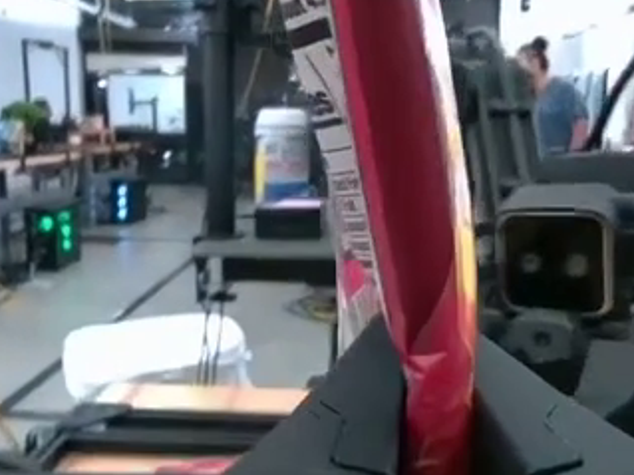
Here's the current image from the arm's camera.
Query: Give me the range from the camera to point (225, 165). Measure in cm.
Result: 106.7 cm.
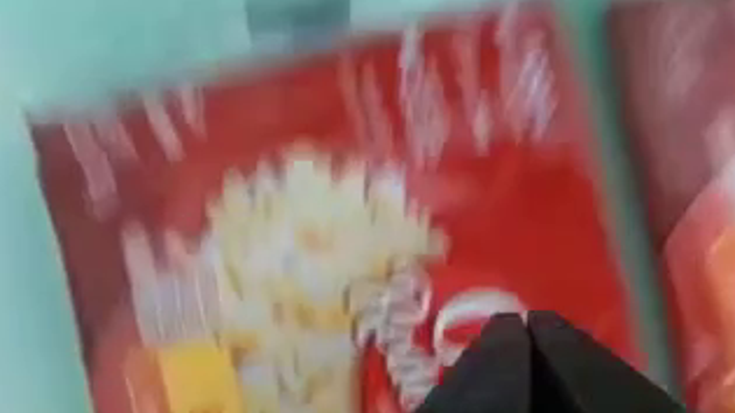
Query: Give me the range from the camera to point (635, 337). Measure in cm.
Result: 14.1 cm.
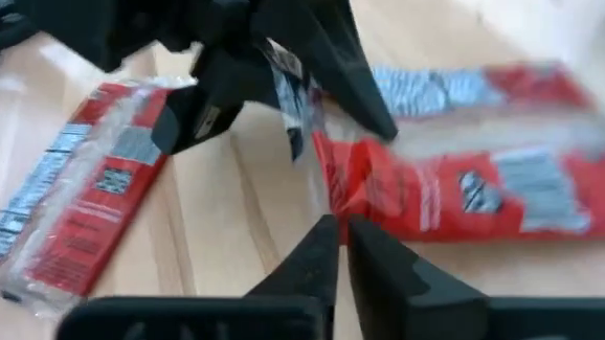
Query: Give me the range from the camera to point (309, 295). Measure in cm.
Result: 5.8 cm.
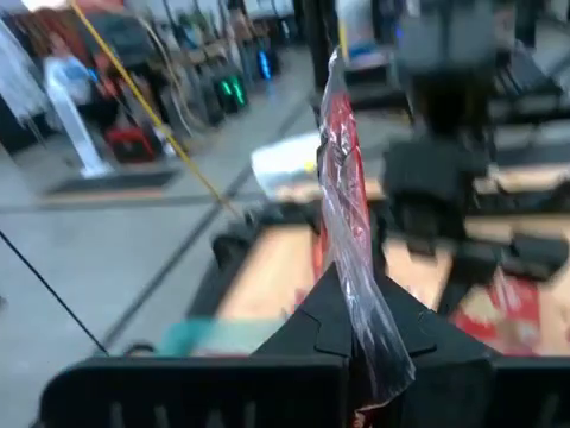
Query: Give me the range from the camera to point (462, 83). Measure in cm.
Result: 23.3 cm.
